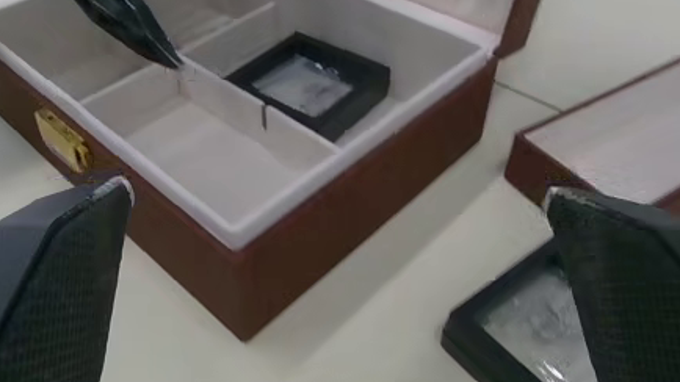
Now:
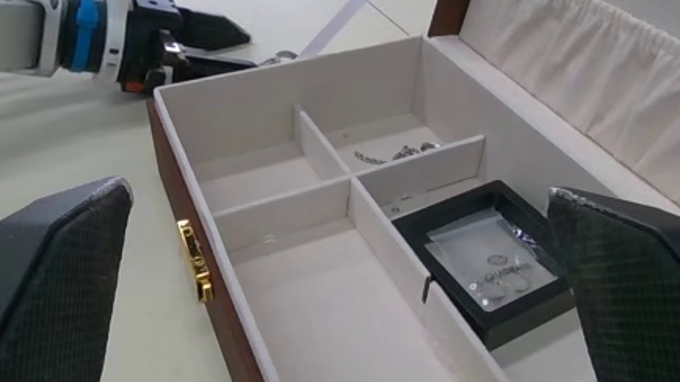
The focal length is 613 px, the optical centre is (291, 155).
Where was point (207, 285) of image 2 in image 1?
[82, 148]
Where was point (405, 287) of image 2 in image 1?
[246, 126]
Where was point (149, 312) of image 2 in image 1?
hidden
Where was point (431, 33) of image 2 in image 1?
out of view
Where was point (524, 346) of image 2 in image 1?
[348, 138]
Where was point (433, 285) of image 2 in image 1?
[269, 108]
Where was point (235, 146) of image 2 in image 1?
[60, 64]
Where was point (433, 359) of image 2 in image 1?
[284, 167]
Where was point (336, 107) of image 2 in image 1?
hidden
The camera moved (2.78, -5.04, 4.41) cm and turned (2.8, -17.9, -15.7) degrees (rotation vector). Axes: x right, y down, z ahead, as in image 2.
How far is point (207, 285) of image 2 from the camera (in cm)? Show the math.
Same point in image 1: (82, 148)
Lens distortion: small
Without the rotation = (82, 148) rotated by (-2.8, 17.9, 15.7) degrees = (284, 149)
Disparity in y = 149 - 285 = -136 px
Pixels from centre = 149 - 155 = -6 px
Depth = (focal length * move down - pixels from centre * move ahead) / disparity = (613 * (-5.04) - (-6) * 4.41) / (-136) = (-3089.52 - (-26.46)) / (-136) = -3063.06 / (-136) = 22.5 cm
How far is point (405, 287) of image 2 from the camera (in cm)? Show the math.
Same point in image 1: (246, 126)
Lens distortion: small
Without the rotation = (246, 126) rotated by (-2.8, 17.9, 15.7) degrees = (444, 171)
Disparity in y = 171 - 287 = -116 px
Pixels from centre = 171 - 155 = 16 px
Depth = (focal length * move down - pixels from centre * move ahead) / disparity = (613 * (-5.04) - 16 * 4.41) / (-116) = (-3089.52 - 70.56) / (-116) = -3160.08 / (-116) = 27.2 cm
